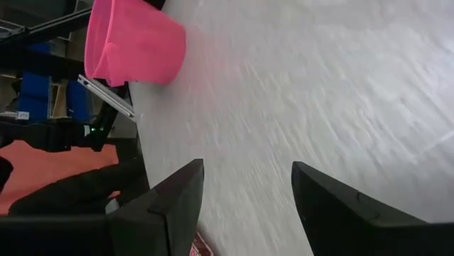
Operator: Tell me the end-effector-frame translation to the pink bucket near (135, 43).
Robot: left by 134 mm, then up by 56 mm, then forward by 231 mm
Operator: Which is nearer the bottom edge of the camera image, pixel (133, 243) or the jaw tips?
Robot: pixel (133, 243)
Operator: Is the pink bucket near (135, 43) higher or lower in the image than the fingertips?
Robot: higher
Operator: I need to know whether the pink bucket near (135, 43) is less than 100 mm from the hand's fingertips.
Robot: no
